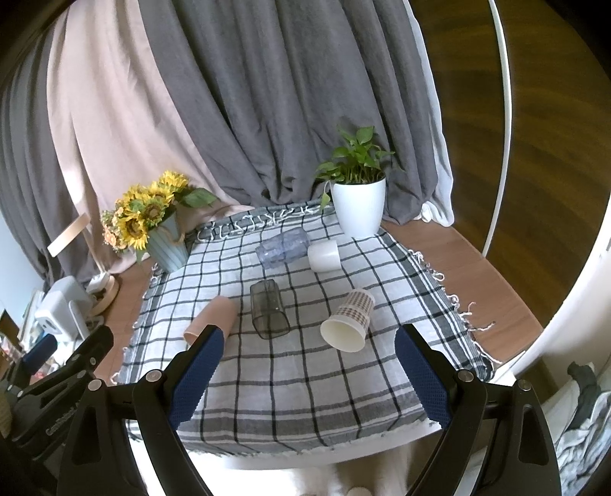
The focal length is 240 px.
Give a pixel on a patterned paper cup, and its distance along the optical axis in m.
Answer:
(349, 320), 0.333 m

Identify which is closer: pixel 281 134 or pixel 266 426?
pixel 266 426

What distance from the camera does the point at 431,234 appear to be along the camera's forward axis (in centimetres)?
57.5

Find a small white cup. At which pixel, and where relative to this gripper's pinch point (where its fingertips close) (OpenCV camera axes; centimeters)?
(324,256), offset (3.0, -4.8, 35.8)

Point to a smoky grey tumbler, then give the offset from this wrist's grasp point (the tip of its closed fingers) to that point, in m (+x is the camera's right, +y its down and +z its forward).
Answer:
[269,308], offset (-0.078, 0.051, 0.311)

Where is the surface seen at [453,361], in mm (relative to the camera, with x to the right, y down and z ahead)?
(233, 160, 302)

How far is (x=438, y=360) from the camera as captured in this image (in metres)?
0.076

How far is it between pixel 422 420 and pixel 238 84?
82.0 cm

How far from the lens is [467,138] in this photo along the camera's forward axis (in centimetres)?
40.9

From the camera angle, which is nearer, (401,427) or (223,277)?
(401,427)

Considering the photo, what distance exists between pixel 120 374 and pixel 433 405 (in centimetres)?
58.2

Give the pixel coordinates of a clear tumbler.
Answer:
(282, 248)

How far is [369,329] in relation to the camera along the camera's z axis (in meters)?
0.389

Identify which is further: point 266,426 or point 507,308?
point 507,308

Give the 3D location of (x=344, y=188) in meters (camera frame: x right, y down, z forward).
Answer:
(0.080, -0.166, 0.509)

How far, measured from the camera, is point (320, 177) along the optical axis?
0.518 metres

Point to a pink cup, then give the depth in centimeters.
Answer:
[211,318], 38.5 centimeters

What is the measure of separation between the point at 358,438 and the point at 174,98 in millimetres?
903

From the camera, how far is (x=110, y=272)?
0.681 m

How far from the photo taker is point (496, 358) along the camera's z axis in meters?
0.282

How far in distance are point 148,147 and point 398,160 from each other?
0.710 meters

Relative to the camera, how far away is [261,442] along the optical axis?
10.40 inches
